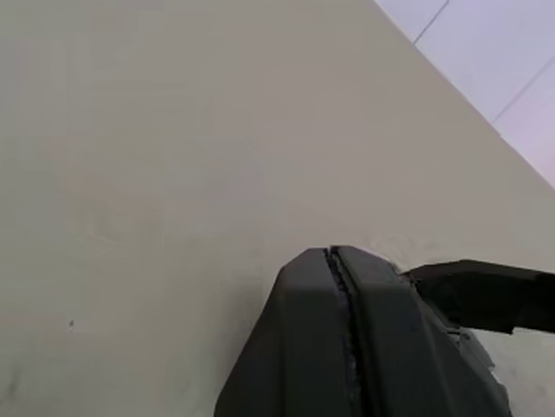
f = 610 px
Question: the spot at 351,277 further from lens than the spot at 36,300
(Y/N)
Answer: N

Question: What distance separates the spot at 378,396 from the spot at 76,191? Tell me briefly.
Answer: 17.9 cm or so.

Question: does the spot at 188,185 exceed 60 cm in distance from the camera
(Y/N)
Answer: N

Question: Camera-wise, the spot at 76,191 or the spot at 378,396, which is closer? Tell me briefly.
Answer: Closer: the spot at 378,396

Question: How far does the spot at 182,414 lie from the point of view of this shot? Tell me briefly.
Answer: Somewhere near 17.8 cm.

Question: I'd like to know the distance between the spot at 351,277 and the spot at 36,300. Tell me briefly.
Answer: Straight line: 12.5 cm.

Question: Tell me the distance from the viewpoint to the spot at 65,251. Tell me briefly.
Answer: Around 19.6 cm.

